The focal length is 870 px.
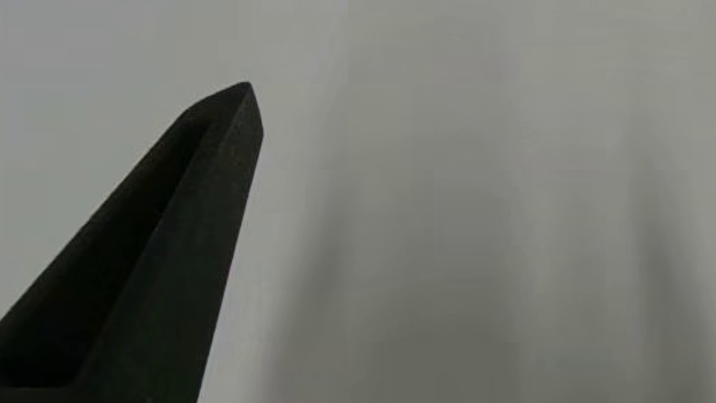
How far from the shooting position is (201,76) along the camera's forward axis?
1.221 ft

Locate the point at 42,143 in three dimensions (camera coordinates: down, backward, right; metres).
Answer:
(-0.023, -0.365, -0.118)

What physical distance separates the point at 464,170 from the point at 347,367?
8.3 cm

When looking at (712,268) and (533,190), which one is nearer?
(712,268)

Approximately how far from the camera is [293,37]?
0.376 metres

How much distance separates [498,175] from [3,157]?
0.631ft

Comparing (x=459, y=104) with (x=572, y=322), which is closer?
(x=572, y=322)

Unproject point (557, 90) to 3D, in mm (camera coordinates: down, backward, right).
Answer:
(-42, -326, 77)

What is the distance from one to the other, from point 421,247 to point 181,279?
0.656ft

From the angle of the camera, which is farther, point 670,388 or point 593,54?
point 593,54

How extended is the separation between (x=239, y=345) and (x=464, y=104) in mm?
120

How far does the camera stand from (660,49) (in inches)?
12.90

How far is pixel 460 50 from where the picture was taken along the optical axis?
13.81 inches

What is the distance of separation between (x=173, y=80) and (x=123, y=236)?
0.924ft

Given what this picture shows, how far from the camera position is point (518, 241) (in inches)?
11.34

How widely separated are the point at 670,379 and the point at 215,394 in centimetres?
13.7

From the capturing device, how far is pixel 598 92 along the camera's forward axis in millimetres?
321

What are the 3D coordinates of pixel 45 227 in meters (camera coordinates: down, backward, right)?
(0.008, -0.338, -0.108)

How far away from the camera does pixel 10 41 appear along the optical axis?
1.349ft

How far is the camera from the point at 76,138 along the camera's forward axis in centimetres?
36.4

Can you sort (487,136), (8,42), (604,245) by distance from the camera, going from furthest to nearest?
(8,42) → (487,136) → (604,245)

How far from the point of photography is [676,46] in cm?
32.7

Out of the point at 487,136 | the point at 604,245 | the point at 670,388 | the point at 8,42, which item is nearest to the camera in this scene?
the point at 670,388
